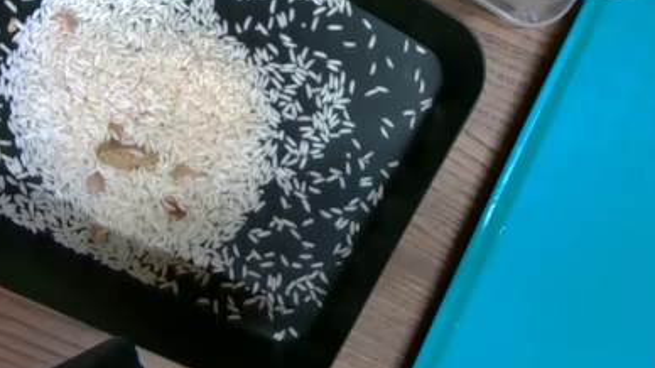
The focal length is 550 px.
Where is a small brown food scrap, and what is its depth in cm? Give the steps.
Position in the image: (122, 156)
Opposite edges: (96, 150), (154, 163)
Size in the image = √((154 − 96)² + (163 − 150)²) = 59 px
True size ≈ 2.6 cm
Depth = focal length × true size / size in the image = 550 × 2.6 / 59 = 24.2 cm
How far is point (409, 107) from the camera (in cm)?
27.0
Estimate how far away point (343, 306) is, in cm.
27.0
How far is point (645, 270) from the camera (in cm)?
29.9
